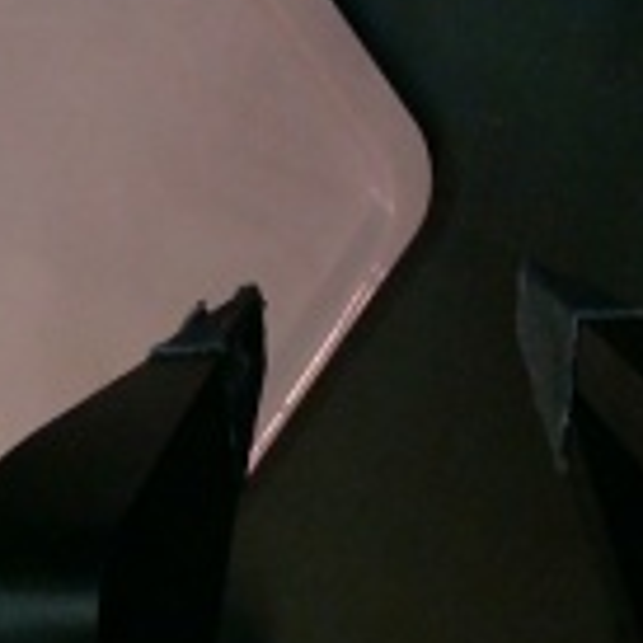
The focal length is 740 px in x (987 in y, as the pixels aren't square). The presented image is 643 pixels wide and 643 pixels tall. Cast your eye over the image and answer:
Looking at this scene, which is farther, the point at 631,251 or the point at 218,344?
the point at 631,251

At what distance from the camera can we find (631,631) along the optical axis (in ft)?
0.351

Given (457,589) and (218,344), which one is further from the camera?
(457,589)

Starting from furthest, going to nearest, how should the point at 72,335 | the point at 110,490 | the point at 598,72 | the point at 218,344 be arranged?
1. the point at 72,335
2. the point at 598,72
3. the point at 218,344
4. the point at 110,490

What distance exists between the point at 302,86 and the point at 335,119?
0.013m

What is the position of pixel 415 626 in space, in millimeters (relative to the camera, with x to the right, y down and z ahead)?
(36, 86, 285)

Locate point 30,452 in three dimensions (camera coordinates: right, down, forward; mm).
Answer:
(-34, 12, 90)

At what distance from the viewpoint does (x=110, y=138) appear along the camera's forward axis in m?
0.263

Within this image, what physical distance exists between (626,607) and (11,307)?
25.4 centimetres

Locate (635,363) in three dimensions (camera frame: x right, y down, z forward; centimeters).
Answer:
(4.3, 0.4, 9.9)

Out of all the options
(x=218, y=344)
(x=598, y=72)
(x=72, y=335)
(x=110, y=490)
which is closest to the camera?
(x=110, y=490)

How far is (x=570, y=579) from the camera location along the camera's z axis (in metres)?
0.261

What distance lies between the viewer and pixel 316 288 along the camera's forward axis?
0.255m

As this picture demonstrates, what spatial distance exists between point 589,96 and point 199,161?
0.129m

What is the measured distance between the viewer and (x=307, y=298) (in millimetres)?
257

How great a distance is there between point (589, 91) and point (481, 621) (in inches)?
5.88

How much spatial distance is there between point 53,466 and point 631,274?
188 mm

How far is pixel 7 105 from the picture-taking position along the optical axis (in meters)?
0.271

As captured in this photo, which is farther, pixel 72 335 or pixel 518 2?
pixel 72 335

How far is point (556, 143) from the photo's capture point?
0.219 m

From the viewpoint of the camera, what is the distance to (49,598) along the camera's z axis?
7.4 cm

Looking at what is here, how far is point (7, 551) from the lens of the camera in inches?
2.96

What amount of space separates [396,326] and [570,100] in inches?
3.14
